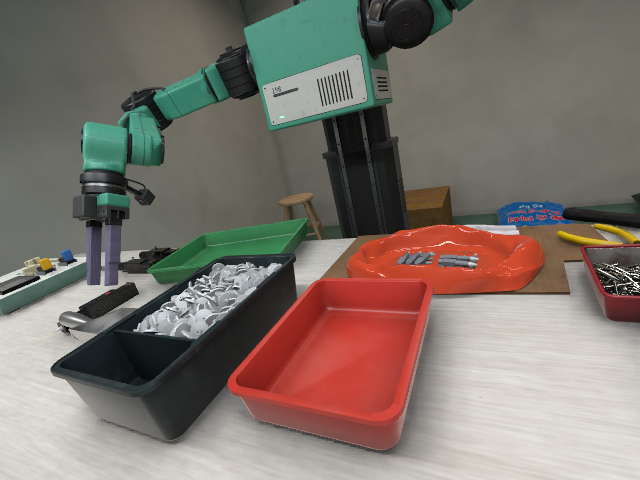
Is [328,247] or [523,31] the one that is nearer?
[328,247]

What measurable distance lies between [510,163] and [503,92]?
504mm

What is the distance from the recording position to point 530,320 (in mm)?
307

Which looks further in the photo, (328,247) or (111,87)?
(111,87)

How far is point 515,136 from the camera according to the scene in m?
2.392

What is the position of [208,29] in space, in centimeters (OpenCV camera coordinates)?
(-83.7, -157.9, 248.8)

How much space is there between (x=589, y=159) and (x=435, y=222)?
1.169m

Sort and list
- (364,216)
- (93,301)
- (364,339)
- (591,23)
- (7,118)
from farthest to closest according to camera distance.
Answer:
(591,23), (7,118), (364,216), (93,301), (364,339)

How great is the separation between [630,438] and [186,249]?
70.1cm

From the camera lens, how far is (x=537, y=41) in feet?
7.037

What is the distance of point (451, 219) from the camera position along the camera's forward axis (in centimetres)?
259.9

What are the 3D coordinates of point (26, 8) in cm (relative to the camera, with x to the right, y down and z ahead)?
(-132.5, -104.5, 149.7)

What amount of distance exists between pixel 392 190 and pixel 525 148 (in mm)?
2059

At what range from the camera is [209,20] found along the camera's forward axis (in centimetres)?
250.2

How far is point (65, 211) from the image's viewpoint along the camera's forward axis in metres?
1.594

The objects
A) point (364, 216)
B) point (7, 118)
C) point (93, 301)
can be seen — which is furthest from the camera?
point (7, 118)

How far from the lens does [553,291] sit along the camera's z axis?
33.5 centimetres

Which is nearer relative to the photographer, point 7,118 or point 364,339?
point 364,339

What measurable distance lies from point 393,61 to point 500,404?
2.764 metres

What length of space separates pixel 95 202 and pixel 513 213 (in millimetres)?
2347

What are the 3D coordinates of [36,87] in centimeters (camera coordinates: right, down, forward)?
(-129.6, -69.7, 151.5)

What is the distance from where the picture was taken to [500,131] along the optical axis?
2418 millimetres

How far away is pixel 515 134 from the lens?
238.7cm
